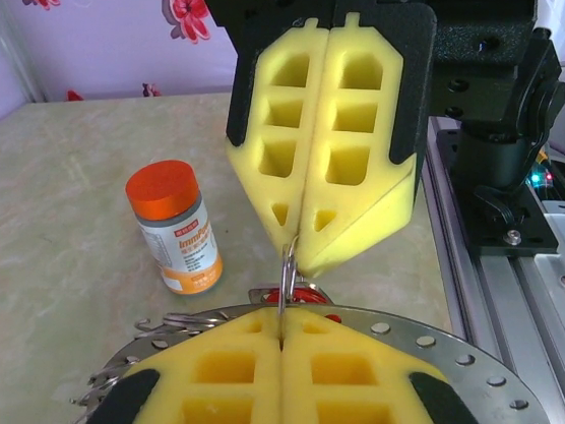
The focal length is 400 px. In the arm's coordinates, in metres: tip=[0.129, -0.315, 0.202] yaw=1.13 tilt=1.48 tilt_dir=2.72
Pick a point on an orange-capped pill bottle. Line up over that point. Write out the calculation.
Orange-capped pill bottle: pixel (163, 192)
Going straight down, the gripper lands: below the picture
Gap right in the picture ≈ -0.099 m
Gap up in the picture ≈ 0.165 m
Picture right, in the arm's axes = (cos(yaw), sin(yaw)) = (cos(1.13), sin(1.13)) = (0.427, 0.904)
Picture up, in the arm's axes = (-sin(yaw), cos(yaw)) = (-0.904, 0.427)
Move = gap right × picture right + gap up × picture up = -0.099 × (0.427, 0.904) + 0.165 × (-0.904, 0.427) = (-0.191, -0.019) m
Goal = tip + move = (0.129, -0.315) + (-0.191, -0.019) = (-0.062, -0.334) m
Distance to move = √((-0.191)² + (-0.019)²) = 0.192 m
Lined up already (within 0.02 m)? 0.192 ≥ 0.02, so no
